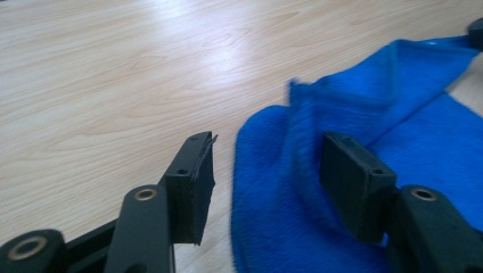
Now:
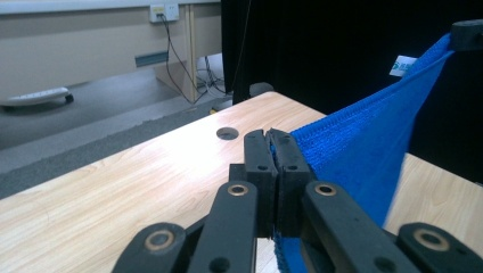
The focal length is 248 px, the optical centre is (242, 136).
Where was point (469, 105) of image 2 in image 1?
out of view
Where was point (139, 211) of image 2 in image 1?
[146, 40]
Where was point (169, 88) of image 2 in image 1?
out of view
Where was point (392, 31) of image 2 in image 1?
out of view
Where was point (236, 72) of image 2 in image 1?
out of view
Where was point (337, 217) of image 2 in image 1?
on the gripper
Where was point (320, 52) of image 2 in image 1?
out of view
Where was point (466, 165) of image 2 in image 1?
out of view
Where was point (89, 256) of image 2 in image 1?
[67, 82]
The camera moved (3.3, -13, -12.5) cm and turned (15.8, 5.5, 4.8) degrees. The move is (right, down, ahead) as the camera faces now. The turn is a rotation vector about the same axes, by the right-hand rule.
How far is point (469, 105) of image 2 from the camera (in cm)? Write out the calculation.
Match in image 1: out of view, so can't triangulate
Depth by eye ≈ 94.1 cm
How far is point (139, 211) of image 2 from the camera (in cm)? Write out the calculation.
Match in image 1: (146, 40)
Lens distortion: small
With the camera's turn undone = (146, 40) rotated by (-15.8, -5.5, -4.8) degrees = (119, 119)
Parallax in y = 119 − 211 = -92 px
Pixels from centre = 119 − 136 = -17 px
Depth = (focal length × move down − pixels from centre × move ahead) / parallax = (248 × (-13) − (-17) × (-12.5)) / (-92) = (-3224 − 212.5) / (-92) = -3436.5 / (-92) = 37.4 cm
